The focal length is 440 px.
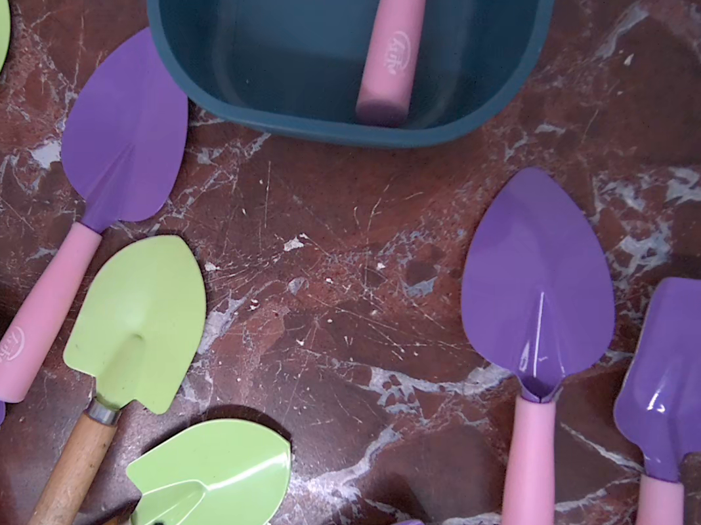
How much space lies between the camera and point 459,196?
0.265 metres

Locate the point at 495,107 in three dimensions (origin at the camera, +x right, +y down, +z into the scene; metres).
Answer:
(0.056, -0.058, 0.198)

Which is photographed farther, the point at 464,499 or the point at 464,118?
the point at 464,499

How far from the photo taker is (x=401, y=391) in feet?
0.869

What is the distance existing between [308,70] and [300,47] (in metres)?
0.012

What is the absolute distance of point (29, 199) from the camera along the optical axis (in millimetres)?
244

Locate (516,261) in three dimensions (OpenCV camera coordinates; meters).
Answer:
(0.083, 0.001, 0.251)

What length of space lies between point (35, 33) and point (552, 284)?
1.045 feet

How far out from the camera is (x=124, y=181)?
0.243 metres

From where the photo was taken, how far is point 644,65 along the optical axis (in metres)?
0.271

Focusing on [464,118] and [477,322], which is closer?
[464,118]

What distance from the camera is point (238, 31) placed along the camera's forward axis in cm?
25.0

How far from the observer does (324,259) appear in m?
0.260

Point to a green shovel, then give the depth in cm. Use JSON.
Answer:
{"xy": [212, 486], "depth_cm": 25.4}

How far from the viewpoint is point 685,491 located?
0.279m

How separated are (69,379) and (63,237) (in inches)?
3.28

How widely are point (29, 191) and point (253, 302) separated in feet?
0.501
